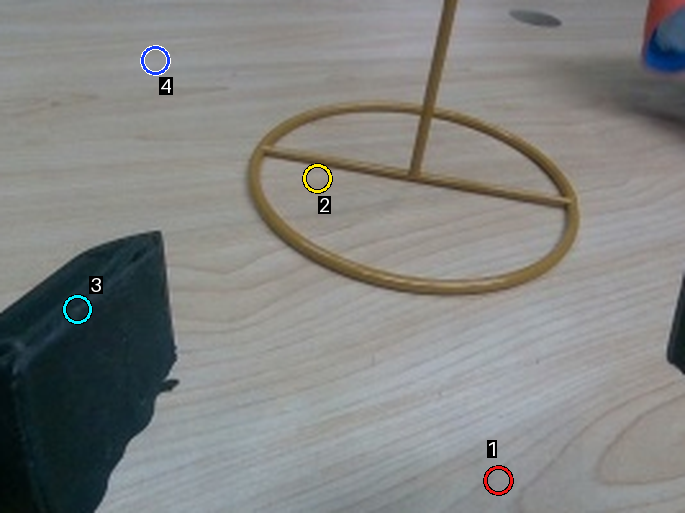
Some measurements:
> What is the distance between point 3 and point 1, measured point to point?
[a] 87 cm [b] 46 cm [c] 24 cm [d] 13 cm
[d]
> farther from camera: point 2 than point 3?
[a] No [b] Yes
[b]
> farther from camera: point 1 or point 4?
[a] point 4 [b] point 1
[a]
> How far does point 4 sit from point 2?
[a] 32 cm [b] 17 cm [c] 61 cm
[b]
